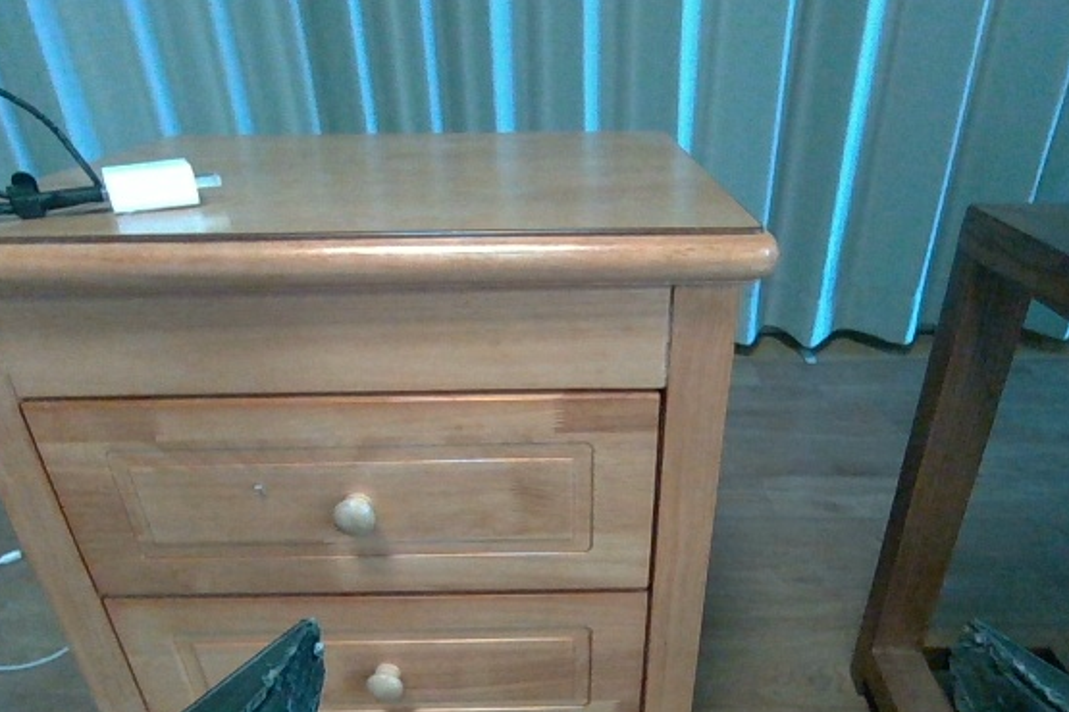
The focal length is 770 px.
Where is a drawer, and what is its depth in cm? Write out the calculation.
Position in the image: (522, 491)
Edges: (59, 499), (651, 491)
Span in pixels = sqrt((651 - 59)^2 + (499 - 491)^2) = 592 px
Real span: about 37.0 cm
Distance = focal length * real span / span in pixels = 770 * 37.0 / 592 = 48.1 cm
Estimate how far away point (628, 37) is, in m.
1.296
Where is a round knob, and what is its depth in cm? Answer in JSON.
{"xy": [386, 684], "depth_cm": 54.9}
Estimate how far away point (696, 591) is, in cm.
52.8
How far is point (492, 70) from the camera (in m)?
1.329
